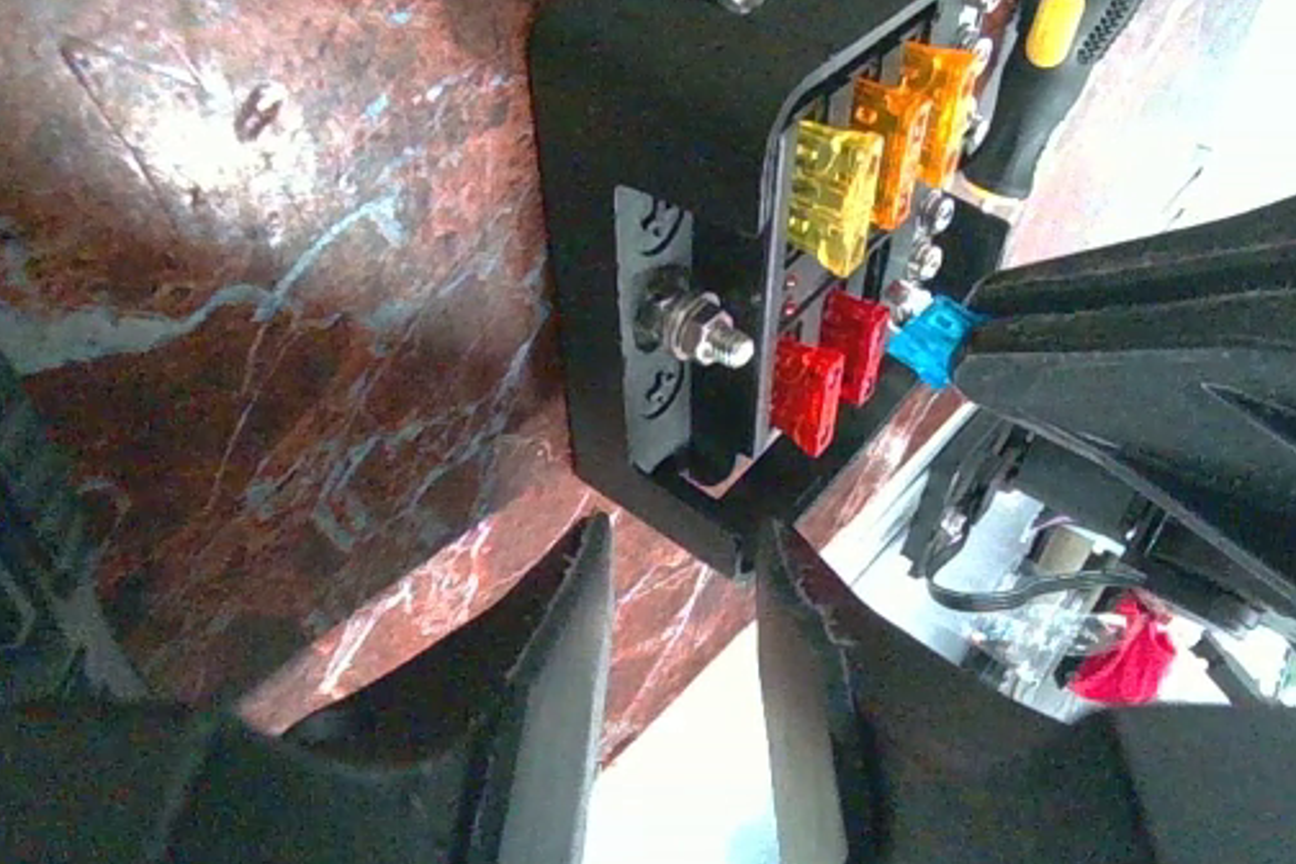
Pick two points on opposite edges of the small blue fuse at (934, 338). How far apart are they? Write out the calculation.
Real span ≈ 1.2 cm
Edges: (914, 370), (955, 305)
Span in pixels = √((955 - 914)² + (370 - 305)²) = 77 px
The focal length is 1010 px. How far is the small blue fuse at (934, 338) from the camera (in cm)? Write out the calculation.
Distance from the camera = focal length × real span / span in pixels = 1010 × 1.2 / 77 = 15.7 cm
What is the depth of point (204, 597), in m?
0.110
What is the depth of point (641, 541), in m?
0.200
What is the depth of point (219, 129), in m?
0.086
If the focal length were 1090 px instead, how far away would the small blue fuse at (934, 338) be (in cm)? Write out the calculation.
Distance from the camera = focal length × real span / span in pixels = 1090 × 1.2 / 77 = 17.0 cm
